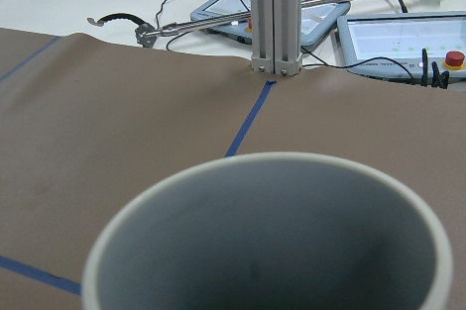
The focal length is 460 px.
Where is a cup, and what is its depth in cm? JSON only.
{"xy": [273, 255], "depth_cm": 14.0}
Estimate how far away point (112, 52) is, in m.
0.73
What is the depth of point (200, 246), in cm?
13.5
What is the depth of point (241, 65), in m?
0.67
